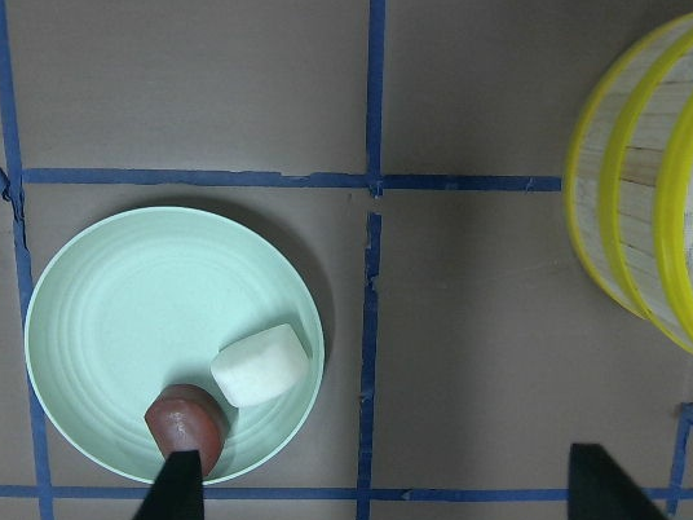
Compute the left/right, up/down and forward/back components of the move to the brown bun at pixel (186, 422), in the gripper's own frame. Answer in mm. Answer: 112 left, 83 down and 227 forward
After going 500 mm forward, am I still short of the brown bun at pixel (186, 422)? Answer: no
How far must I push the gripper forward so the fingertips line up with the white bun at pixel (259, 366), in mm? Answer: 224
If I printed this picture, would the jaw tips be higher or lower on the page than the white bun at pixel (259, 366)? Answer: lower
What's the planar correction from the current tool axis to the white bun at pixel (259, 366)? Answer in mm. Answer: 63 left and 44 down
